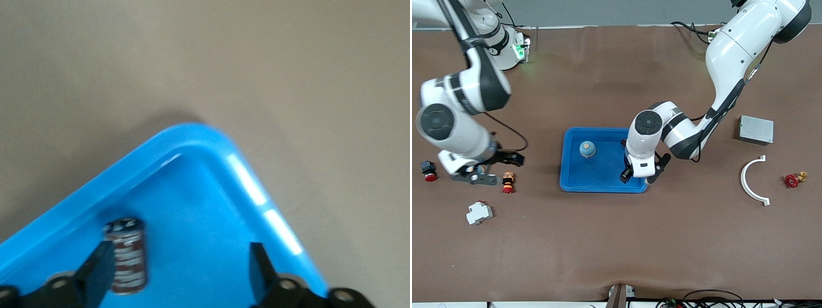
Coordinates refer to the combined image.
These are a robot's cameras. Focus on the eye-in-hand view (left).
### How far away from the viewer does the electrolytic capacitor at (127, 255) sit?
17.3 cm

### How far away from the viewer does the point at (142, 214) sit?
20.2 cm

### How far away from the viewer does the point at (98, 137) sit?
19.4 cm

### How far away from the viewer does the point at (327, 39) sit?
20.6 cm

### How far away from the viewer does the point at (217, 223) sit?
21.3 cm

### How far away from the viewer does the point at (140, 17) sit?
18.5 cm

